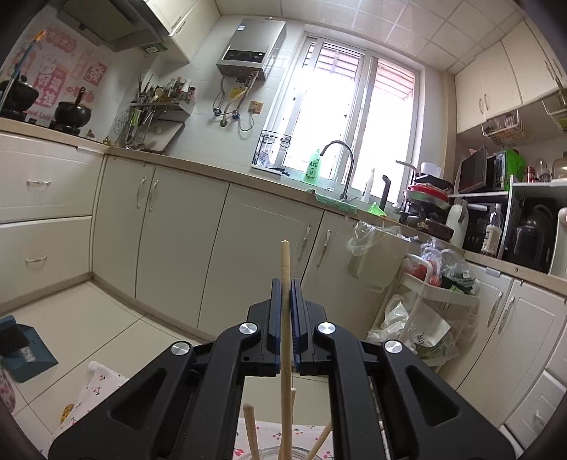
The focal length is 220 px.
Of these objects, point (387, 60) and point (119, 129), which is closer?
point (119, 129)

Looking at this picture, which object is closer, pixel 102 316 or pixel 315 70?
pixel 102 316

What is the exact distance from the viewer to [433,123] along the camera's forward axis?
49.13 inches

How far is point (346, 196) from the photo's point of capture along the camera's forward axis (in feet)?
4.04

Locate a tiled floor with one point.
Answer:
(71, 329)

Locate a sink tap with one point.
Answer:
(352, 167)

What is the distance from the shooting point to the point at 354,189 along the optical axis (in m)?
1.43

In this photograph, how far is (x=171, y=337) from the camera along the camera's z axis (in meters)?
0.84

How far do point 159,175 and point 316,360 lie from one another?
981mm

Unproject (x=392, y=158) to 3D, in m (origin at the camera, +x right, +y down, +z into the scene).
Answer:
(0.823, -0.533, 1.417)

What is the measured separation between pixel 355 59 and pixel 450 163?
46.26 inches

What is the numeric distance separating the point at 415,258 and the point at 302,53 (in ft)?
5.80

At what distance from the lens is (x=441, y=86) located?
1.20 m

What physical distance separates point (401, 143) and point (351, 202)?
29.04 inches

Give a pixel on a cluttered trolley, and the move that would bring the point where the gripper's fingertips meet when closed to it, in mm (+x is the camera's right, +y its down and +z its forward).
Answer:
(436, 290), offset (485, 156, 412)

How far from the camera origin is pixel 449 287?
0.57 metres

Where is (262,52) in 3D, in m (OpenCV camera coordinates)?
(-0.131, -1.194, 1.106)

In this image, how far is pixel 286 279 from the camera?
0.13 metres

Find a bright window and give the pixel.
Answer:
(354,117)

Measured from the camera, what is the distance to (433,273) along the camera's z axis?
591 mm
